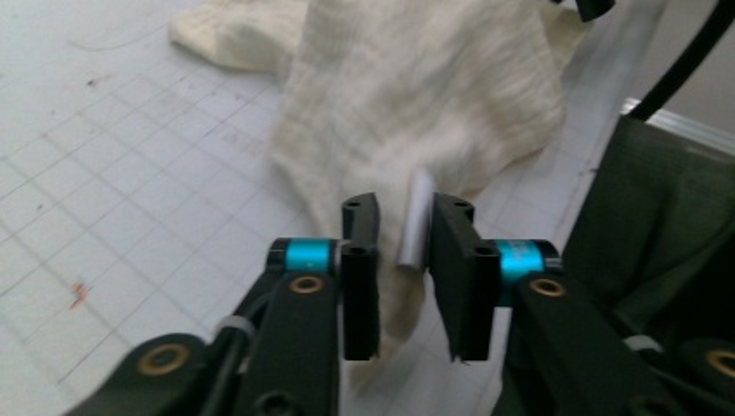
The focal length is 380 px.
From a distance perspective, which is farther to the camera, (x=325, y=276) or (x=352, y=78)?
(x=352, y=78)

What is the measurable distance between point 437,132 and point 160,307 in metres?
0.121

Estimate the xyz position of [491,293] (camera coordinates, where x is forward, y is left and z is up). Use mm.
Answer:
(75, -25, -17)

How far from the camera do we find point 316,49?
6.44 inches

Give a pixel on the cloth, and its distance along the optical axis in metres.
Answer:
[416,89], 0.123 metres

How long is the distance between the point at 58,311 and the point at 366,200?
13.1 centimetres

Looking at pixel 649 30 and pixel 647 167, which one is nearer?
pixel 649 30

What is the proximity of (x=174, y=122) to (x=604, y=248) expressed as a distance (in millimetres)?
283

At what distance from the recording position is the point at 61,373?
0.421 ft

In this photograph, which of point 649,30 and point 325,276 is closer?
point 325,276

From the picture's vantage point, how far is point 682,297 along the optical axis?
0.229 m

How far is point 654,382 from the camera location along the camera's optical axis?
0.156ft

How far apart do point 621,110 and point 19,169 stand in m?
0.308

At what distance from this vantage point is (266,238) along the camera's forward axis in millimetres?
158

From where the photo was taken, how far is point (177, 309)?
0.462 feet

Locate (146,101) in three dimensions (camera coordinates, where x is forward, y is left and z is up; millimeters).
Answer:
(208, 123, 59)

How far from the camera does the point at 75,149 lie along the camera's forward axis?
187mm

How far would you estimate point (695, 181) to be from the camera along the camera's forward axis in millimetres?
266
